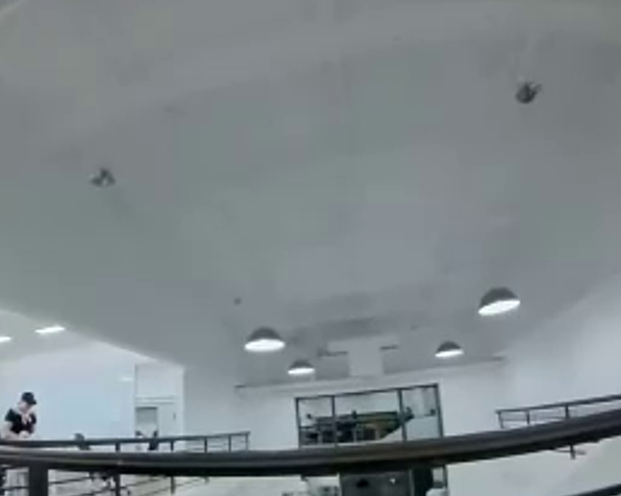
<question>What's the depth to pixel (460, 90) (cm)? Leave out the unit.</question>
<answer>315</answer>
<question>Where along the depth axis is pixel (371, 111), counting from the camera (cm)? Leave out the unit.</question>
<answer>330</answer>
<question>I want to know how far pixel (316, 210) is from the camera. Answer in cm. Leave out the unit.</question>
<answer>436</answer>
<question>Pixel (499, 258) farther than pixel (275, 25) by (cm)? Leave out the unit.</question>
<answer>303</answer>
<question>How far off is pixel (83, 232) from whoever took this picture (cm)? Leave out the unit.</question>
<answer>331</answer>
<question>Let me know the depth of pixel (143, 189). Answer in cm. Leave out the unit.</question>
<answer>350</answer>
